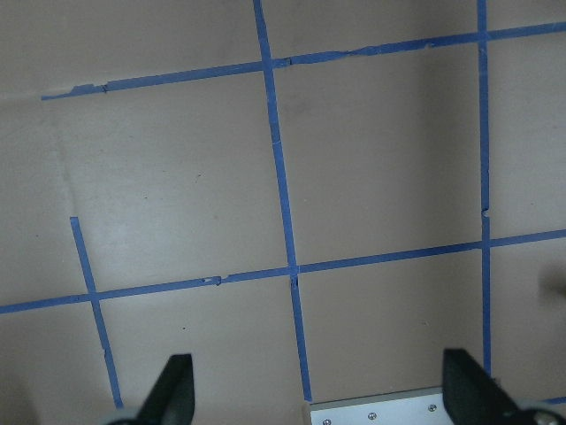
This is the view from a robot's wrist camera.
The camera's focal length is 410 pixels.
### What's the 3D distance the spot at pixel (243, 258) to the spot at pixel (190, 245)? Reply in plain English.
It's about 7 centimetres.

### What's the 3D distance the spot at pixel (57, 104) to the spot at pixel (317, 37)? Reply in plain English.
It's about 30 centimetres.

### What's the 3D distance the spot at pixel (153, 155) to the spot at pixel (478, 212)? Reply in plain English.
It's about 39 centimetres.

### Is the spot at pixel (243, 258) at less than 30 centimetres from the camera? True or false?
False.

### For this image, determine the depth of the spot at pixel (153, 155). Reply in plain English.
Roughly 47 centimetres from the viewpoint.

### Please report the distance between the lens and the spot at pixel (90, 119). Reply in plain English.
About 46 centimetres.

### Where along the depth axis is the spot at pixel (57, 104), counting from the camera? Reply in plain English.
That's 45 centimetres.

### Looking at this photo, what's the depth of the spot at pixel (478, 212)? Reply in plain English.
I'd estimate 50 centimetres.

